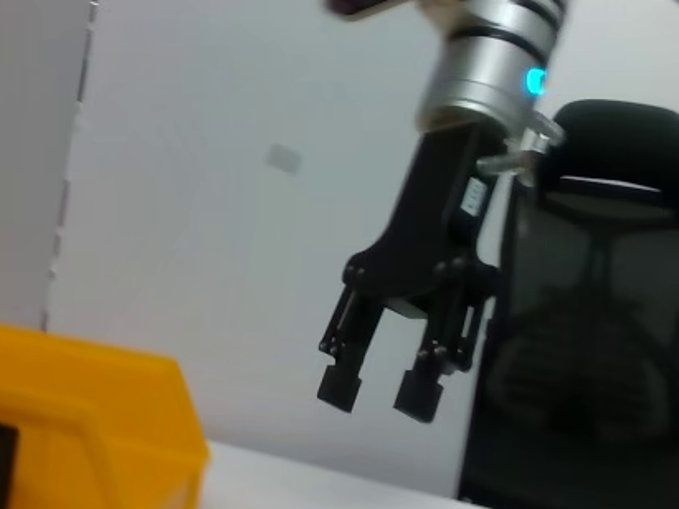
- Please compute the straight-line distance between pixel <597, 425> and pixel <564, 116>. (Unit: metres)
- about 0.695 metres
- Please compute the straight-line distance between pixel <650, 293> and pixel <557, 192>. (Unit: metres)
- about 0.300 metres
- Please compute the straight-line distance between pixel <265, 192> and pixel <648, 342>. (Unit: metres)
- about 1.593 metres
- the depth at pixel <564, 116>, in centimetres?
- about 231.9 centimetres
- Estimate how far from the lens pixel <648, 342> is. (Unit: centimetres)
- about 227.6 centimetres
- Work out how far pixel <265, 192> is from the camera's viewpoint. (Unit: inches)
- about 35.1 inches
